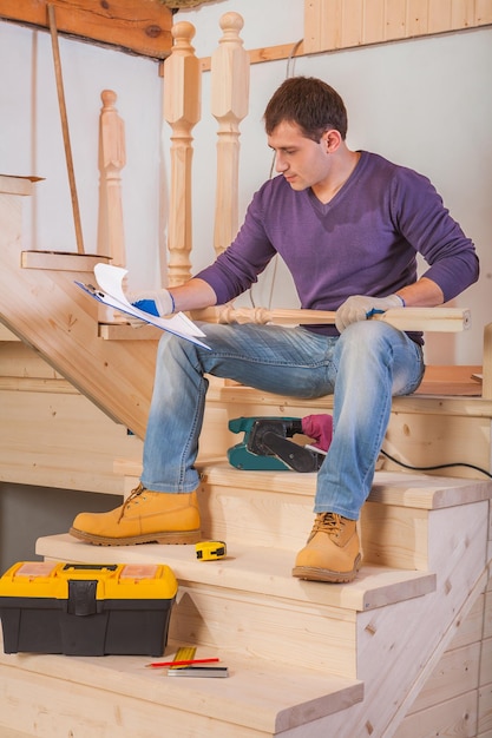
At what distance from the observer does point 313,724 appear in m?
1.94

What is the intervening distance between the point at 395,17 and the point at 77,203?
122cm

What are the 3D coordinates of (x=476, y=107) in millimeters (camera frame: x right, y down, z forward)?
(700, -795, 3379)

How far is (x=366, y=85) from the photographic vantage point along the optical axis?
364 centimetres

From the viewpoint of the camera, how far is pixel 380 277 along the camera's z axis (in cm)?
258

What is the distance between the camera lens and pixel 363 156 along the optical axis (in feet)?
8.55

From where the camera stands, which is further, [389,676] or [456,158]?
[456,158]

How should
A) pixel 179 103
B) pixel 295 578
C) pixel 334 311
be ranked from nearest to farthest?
pixel 295 578, pixel 334 311, pixel 179 103

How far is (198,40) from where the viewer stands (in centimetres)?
413

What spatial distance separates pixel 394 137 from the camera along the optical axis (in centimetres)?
358

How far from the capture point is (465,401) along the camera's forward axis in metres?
2.46

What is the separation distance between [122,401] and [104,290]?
0.94 meters

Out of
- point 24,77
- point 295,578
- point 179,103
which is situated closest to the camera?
point 295,578

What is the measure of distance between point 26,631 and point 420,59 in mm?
2216

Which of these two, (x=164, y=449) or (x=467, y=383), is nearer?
(x=164, y=449)

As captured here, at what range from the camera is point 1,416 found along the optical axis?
4.09 metres

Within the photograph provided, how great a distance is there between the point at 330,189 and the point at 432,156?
1.00 m

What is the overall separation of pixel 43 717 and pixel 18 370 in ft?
6.51

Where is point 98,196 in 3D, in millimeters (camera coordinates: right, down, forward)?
(-536, -628, 4039)

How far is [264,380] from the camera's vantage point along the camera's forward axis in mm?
2592

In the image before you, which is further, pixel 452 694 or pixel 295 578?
pixel 452 694

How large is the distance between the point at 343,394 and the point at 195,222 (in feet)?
6.79

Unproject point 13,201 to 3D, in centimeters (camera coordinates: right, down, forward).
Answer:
(-60, -43, 286)
